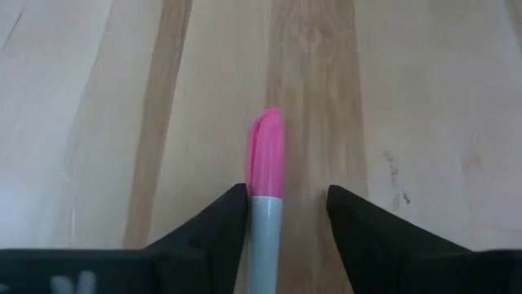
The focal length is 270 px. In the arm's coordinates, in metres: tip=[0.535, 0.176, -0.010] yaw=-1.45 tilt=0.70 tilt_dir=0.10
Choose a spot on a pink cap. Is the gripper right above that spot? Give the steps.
Pink cap: at (267, 159)
Spot straight below the gripper: (287, 192)
Error right in the image ≈ -0.009 m
Error up in the image ≈ 0.011 m
Image right, in the arm's axes = (cos(yaw), sin(yaw)) = (cos(-1.45), sin(-1.45)) = (0.121, -0.993)
Image up, in the arm's axes = (-sin(yaw), cos(yaw)) = (0.993, 0.121)
Move = error right × image right + error up × image up = -0.009 × (0.121, -0.993) + 0.011 × (0.993, 0.121) = (0.010, 0.010) m
Target = tip + move = (0.535, 0.176) + (0.010, 0.010) = (0.545, 0.186) m
Distance to move = √(0.010² + 0.010²) = 0.014 m
Lined up (within 0.02 m)? 0.014 < 0.02, so yes
